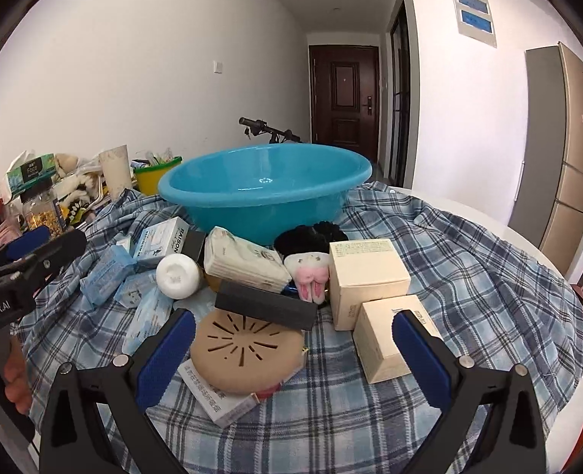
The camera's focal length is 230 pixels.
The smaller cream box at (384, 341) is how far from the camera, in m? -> 0.135 m
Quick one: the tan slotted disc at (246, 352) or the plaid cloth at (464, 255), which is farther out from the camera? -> The plaid cloth
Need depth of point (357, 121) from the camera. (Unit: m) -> 3.572 m
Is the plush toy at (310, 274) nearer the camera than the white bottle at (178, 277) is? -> No
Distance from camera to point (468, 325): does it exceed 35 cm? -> No
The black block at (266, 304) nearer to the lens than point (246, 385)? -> No
